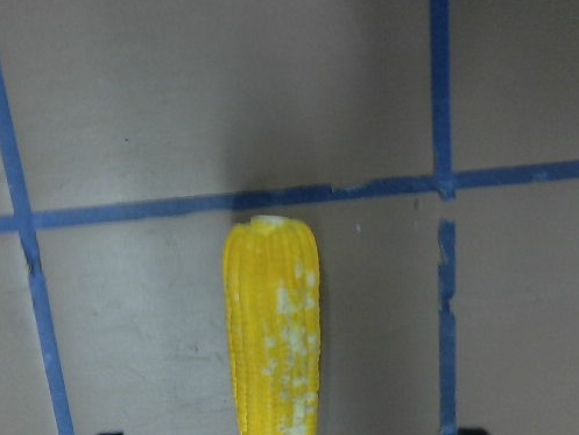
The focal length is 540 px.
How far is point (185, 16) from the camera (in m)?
0.28
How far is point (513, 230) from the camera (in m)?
0.31
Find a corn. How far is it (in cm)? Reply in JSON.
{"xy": [270, 259], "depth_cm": 26.7}
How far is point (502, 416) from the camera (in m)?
0.34
